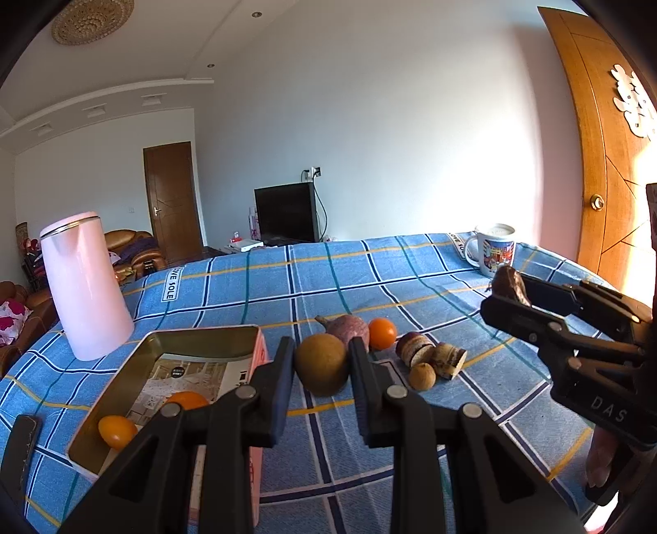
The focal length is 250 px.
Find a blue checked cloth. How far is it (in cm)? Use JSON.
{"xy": [322, 481], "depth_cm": 13.2}
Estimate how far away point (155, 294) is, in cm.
40.6
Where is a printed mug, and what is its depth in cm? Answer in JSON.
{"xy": [496, 243], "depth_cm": 39.2}
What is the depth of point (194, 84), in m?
2.408
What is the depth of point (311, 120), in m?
1.585
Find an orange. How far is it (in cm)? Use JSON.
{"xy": [382, 329], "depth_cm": 26.8}
